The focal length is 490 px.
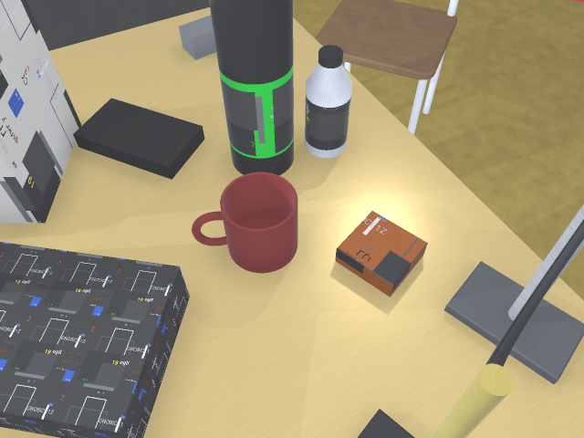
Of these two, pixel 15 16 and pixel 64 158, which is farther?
pixel 64 158

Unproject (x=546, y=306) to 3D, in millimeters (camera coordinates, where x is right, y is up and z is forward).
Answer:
(275, -94, 534)

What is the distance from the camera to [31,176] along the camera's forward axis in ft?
1.962

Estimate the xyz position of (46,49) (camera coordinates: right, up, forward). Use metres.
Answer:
(-0.318, 0.219, 0.640)

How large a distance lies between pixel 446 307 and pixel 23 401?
1.381 ft

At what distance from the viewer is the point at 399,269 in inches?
21.68

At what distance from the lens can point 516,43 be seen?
252.9 cm

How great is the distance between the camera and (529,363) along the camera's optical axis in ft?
1.642

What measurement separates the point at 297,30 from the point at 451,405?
0.689m

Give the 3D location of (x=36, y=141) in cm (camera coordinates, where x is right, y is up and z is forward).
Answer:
(-31.6, 9.5, 61.0)

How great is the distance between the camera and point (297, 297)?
0.561 m

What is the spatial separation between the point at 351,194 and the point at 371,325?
0.619 feet

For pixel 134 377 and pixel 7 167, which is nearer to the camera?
pixel 134 377

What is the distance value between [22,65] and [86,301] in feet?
0.990

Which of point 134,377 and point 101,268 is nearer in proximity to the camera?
point 134,377

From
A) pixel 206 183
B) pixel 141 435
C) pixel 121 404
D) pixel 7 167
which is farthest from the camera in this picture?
pixel 206 183

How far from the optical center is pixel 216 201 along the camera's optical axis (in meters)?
0.651

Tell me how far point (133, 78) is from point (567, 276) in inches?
59.93

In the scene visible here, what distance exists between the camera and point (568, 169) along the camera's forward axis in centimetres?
197.6

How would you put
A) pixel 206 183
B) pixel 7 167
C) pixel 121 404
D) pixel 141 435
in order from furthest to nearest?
pixel 206 183 > pixel 7 167 > pixel 141 435 > pixel 121 404

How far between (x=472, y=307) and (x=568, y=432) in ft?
0.463

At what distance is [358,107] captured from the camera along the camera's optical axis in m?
0.767

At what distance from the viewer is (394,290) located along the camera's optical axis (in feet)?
1.838
